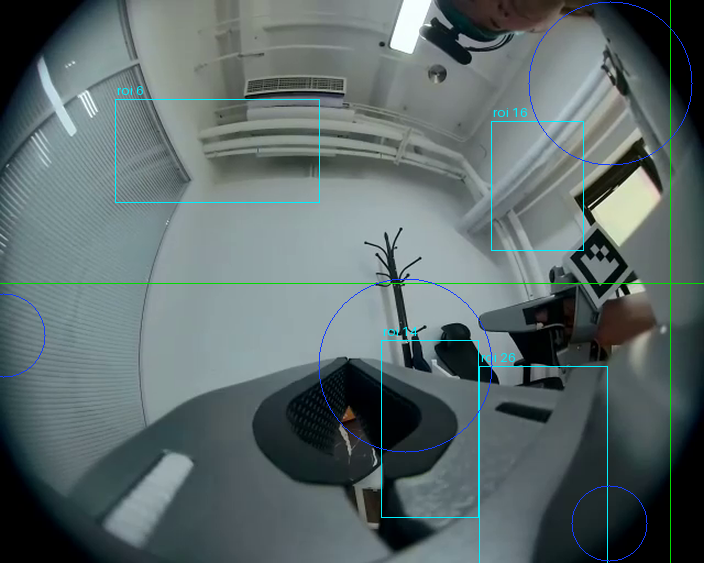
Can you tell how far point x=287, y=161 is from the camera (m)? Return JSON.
{"value_m": 1.65}
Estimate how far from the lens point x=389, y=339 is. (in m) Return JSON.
{"value_m": 1.15}
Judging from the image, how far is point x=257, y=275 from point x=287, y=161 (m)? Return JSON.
{"value_m": 1.48}
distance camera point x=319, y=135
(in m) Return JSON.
{"value_m": 1.31}
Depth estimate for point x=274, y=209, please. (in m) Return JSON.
{"value_m": 1.37}
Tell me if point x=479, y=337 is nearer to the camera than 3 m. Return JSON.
{"value": true}
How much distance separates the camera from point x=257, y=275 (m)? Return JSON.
{"value_m": 1.13}
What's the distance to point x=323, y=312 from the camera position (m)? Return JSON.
{"value_m": 1.13}
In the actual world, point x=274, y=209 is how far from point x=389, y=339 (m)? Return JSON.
{"value_m": 1.47}
